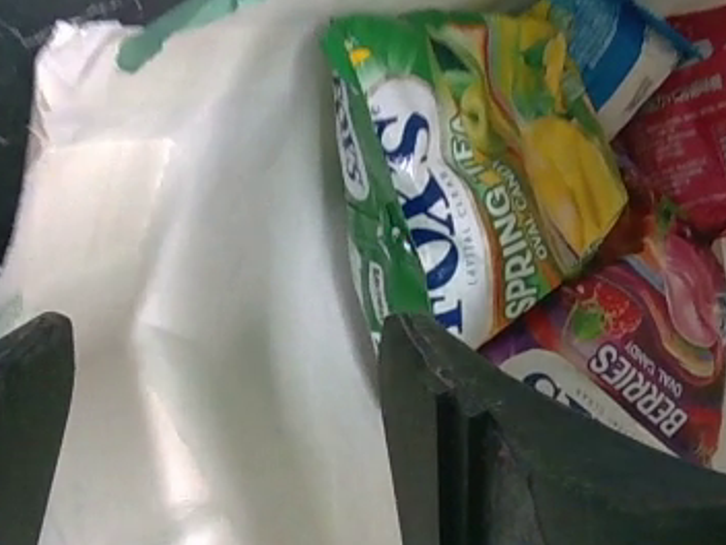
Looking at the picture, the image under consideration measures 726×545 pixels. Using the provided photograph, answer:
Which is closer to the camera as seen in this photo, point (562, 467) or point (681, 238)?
point (562, 467)

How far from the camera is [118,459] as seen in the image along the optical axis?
9.49 inches

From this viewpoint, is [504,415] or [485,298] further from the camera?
[485,298]

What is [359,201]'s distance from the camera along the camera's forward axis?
244mm

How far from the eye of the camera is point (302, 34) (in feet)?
0.73

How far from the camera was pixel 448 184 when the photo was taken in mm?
244

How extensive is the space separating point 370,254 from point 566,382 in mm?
97

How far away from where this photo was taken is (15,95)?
0.777 feet

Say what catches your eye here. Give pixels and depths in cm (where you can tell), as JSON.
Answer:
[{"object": "blue packet", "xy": [615, 27], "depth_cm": 30.2}, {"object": "purple berry packet", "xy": [621, 362], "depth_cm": 30.3}, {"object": "bag", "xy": [211, 269]}]

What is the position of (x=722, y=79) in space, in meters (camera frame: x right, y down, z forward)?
(0.137, -0.074, 0.324)

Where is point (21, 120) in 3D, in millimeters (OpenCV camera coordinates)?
(-105, -47, 238)

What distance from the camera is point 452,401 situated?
10.7 centimetres

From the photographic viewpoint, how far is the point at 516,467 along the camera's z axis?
0.09 meters

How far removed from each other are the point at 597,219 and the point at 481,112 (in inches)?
2.58

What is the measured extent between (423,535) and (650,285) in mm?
205

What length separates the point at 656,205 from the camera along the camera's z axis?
0.31 m

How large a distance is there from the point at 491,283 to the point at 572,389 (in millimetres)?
67

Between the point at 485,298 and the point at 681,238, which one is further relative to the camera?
the point at 681,238
